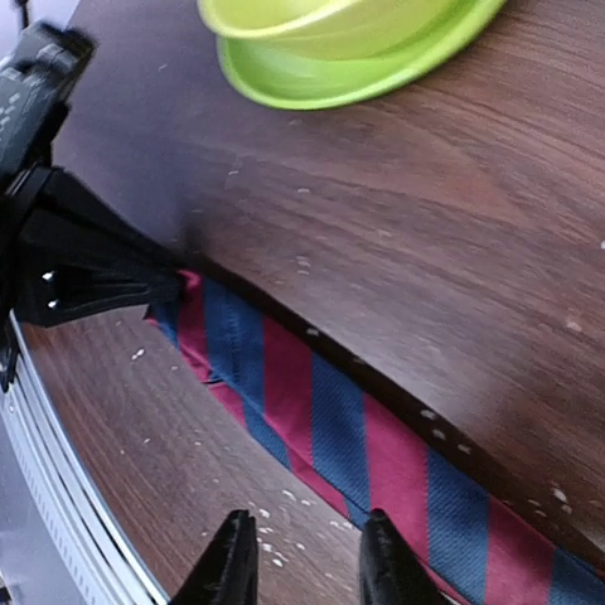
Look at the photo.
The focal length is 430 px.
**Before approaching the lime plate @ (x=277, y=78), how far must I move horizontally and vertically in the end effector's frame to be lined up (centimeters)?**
The gripper should go 1.2 centimeters to the left and 10.7 centimeters up.

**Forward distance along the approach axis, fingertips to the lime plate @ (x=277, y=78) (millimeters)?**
132 millimeters from the fingertips.

